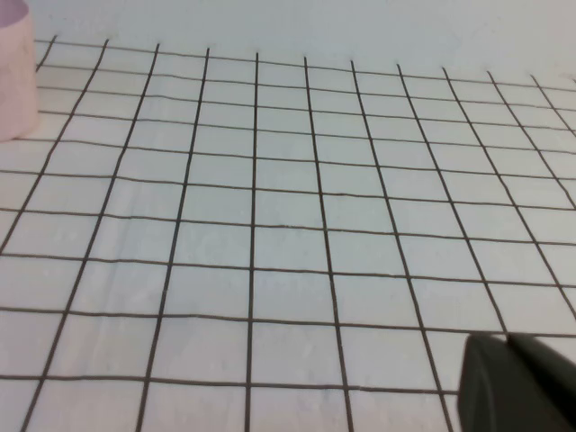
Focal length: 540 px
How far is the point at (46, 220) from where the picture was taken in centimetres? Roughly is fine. 36 cm
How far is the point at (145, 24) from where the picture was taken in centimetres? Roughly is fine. 54 cm
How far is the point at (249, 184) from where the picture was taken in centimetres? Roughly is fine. 41 cm
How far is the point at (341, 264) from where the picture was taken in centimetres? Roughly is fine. 36 cm
